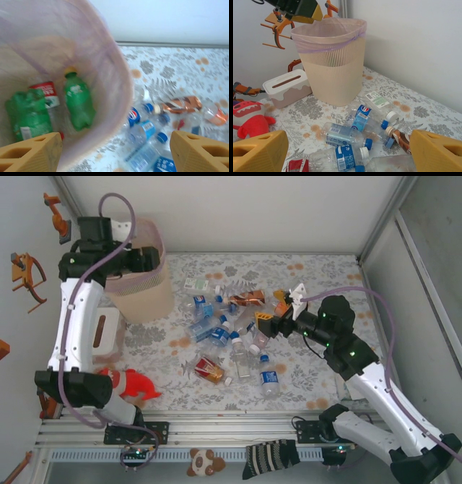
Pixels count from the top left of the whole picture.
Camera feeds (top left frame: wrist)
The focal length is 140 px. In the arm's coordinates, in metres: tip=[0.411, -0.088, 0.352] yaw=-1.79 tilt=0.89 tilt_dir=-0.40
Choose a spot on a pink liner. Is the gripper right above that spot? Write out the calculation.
Pink liner: at (107, 68)
Where the gripper would land: (102, 143)
Offset right in the picture ≈ 0.006 m
Offset up in the picture ≈ 0.106 m
Picture right, in the arm's axes = (cos(yaw), sin(yaw)) = (cos(-1.79), sin(-1.79)) = (-0.217, -0.976)
Picture up, in the arm's axes = (-sin(yaw), cos(yaw)) = (0.976, -0.217)
Move = offset right · picture right + offset up · picture up = 0.006 · (-0.217, -0.976) + 0.106 · (0.976, -0.217) = (0.102, -0.029) m
Goal = tip + move = (0.411, -0.088) + (0.102, -0.029) = (0.513, -0.117) m
Length of the move = √(0.102² + (-0.029)²) = 0.106 m
Lined up (within 0.02 m)? 0.106 ≥ 0.02, so no
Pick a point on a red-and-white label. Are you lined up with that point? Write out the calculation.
Red-and-white label: at (45, 94)
Where the gripper would land: (102, 143)
Offset right in the picture ≈ -0.119 m
Offset up in the picture ≈ 0.115 m
Picture right, in the arm's axes = (cos(yaw), sin(yaw)) = (cos(-1.79), sin(-1.79)) = (-0.217, -0.976)
Picture up, in the arm's axes = (-sin(yaw), cos(yaw)) = (0.976, -0.217)
Move = offset right · picture right + offset up · picture up = -0.119 · (-0.217, -0.976) + 0.115 · (0.976, -0.217) = (0.138, 0.091) m
Goal = tip + move = (0.411, -0.088) + (0.138, 0.091) = (0.549, 0.003) m
Length of the move = √(0.138² + 0.091²) = 0.165 m
Lined up (within 0.02 m)? 0.165 ≥ 0.02, so no
